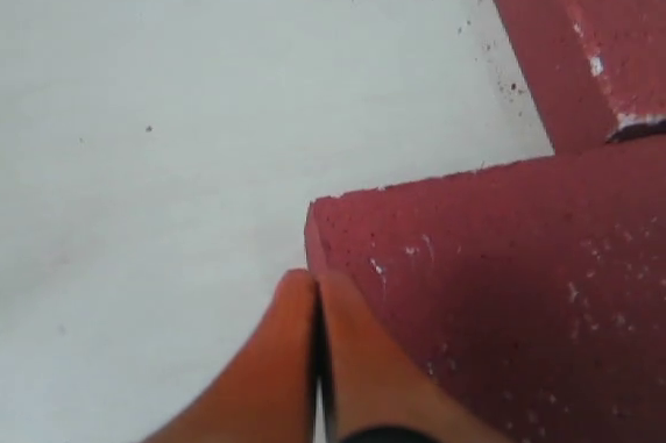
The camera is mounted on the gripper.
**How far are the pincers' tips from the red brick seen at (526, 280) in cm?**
11.4

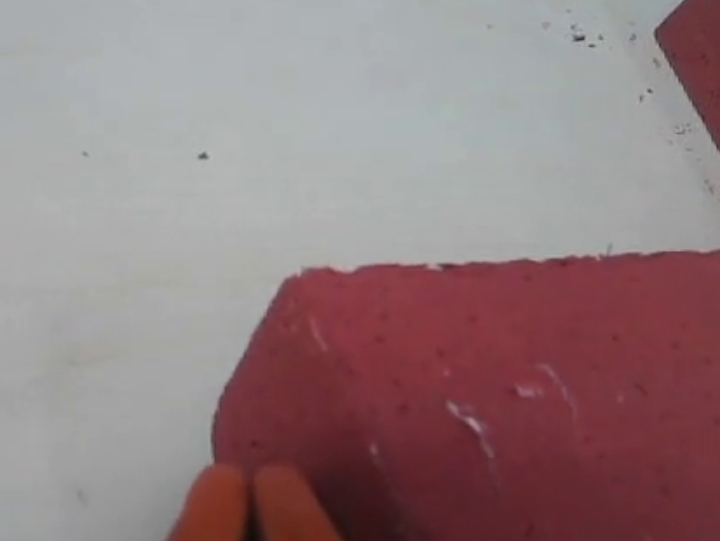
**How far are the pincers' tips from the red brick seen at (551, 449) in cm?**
4.1

